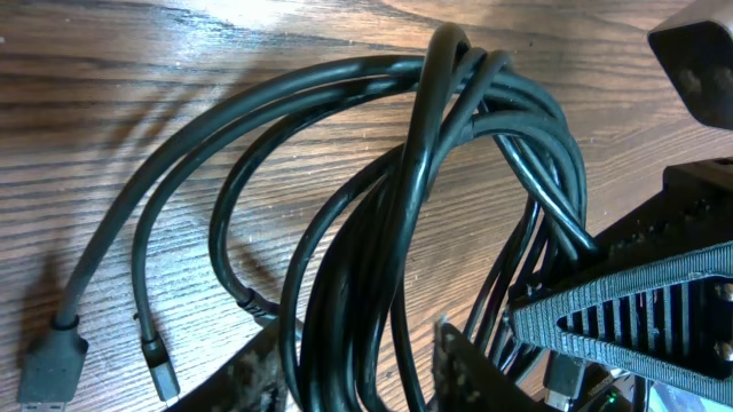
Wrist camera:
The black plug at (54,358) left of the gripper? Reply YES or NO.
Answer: YES
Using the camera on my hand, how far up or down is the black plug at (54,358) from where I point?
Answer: 2.3 cm down
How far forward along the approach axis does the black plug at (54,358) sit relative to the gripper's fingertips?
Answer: 1.3 cm
